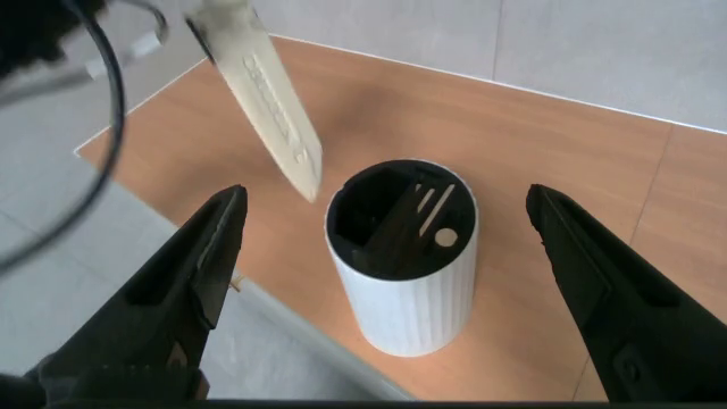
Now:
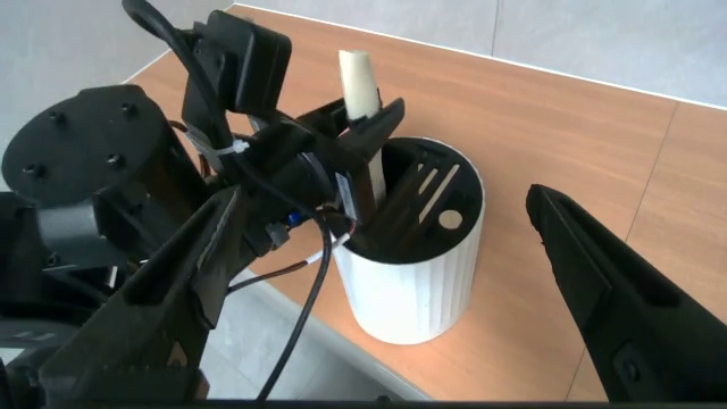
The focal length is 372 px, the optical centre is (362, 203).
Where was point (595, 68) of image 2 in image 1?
[593, 92]
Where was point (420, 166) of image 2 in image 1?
[418, 186]
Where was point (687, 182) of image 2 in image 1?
[684, 202]
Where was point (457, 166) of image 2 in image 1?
[452, 186]
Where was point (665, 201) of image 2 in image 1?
[662, 221]
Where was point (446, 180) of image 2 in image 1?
[442, 199]
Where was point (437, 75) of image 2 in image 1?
[441, 98]
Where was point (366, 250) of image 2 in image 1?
[366, 267]
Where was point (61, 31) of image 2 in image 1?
[86, 56]
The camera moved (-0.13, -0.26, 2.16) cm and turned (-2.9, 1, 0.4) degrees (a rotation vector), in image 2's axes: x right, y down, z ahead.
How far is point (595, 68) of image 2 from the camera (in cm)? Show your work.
In image 1: (593, 92)
Lens distortion: small
Without the rotation = (593, 92) rotated by (2.9, -1, -0.4) degrees = (587, 71)
Disparity in x = 587 − 595 = -8 px, too small to triangulate
Estimated depth ≈ 63.0 cm
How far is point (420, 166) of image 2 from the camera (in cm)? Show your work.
In image 1: (418, 186)
Lens distortion: small
Without the rotation = (418, 186) rotated by (2.9, -1, -0.4) degrees = (411, 167)
Disparity in x = 411 − 420 = -9 px, too small to triangulate
Estimated depth ≈ 37.2 cm
